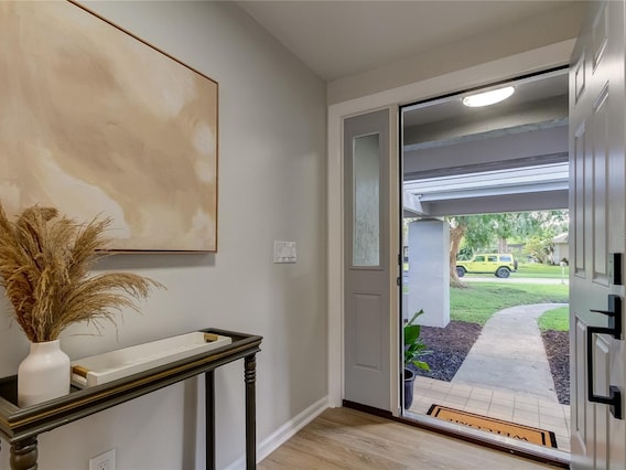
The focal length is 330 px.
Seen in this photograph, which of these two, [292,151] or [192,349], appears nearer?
[192,349]

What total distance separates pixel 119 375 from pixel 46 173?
2.14 feet

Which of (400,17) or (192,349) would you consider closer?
(192,349)

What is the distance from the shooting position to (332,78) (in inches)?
100

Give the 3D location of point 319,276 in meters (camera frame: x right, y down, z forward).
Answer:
(0.04, 0.31, 2.48)

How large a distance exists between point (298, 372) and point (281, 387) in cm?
19

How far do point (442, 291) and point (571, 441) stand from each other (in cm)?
496

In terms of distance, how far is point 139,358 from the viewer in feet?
3.77

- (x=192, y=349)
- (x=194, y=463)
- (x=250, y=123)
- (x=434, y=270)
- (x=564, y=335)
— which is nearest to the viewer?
(x=192, y=349)

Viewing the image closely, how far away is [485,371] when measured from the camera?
12.4 feet

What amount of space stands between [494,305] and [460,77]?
6994 millimetres

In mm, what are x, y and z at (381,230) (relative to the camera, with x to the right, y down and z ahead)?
(494, -36, 2378)

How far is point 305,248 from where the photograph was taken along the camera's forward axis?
2316 mm

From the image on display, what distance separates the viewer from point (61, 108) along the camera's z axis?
3.43 feet

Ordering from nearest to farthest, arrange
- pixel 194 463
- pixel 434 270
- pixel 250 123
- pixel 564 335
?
pixel 194 463 → pixel 250 123 → pixel 564 335 → pixel 434 270

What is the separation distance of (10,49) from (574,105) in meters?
2.31

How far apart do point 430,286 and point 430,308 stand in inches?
17.3

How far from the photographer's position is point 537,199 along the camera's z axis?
574 centimetres

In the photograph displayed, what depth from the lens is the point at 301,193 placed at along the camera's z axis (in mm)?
2269

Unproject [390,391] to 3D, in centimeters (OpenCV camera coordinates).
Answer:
(54, 109, 231)

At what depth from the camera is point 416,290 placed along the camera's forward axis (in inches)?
274

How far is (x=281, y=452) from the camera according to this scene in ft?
6.30
